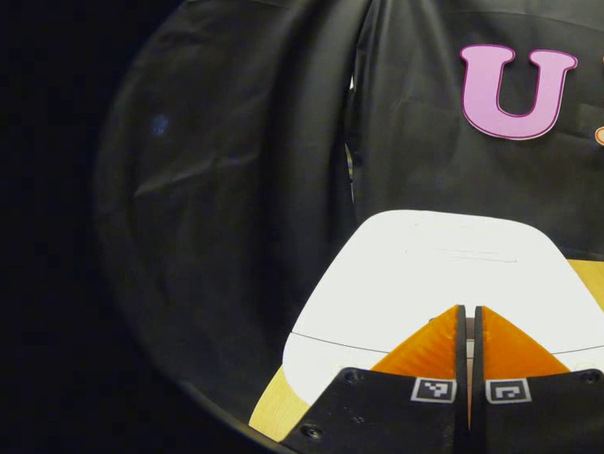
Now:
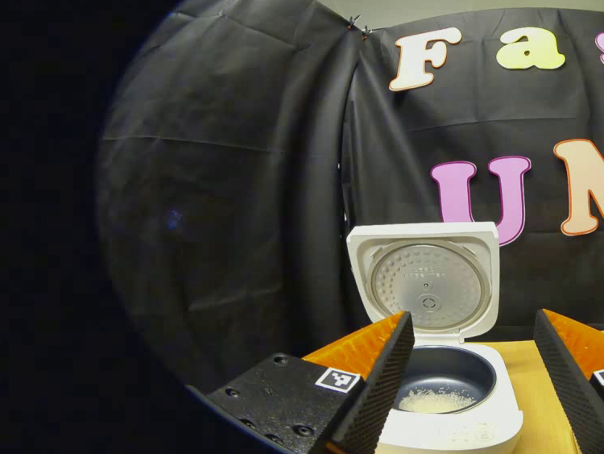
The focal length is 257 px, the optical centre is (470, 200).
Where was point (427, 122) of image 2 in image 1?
[469, 7]
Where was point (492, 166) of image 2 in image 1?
[534, 56]
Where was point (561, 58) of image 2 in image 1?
out of view
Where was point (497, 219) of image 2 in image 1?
[526, 109]
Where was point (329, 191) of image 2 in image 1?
[341, 58]
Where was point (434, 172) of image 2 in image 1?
[465, 52]
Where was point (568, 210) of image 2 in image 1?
out of view
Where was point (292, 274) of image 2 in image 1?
[276, 145]
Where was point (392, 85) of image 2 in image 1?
out of view
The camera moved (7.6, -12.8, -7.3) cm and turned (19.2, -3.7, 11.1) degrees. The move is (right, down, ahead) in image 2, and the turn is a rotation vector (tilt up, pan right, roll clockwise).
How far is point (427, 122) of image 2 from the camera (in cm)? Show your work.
Same point in image 1: (469, 7)
Lens distortion: too large to triangulate
Depth by eye ≈ 80.9 cm
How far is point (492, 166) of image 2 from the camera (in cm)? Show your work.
Same point in image 1: (534, 56)
Lens distortion: too large to triangulate
Depth by eye ≈ 73.9 cm
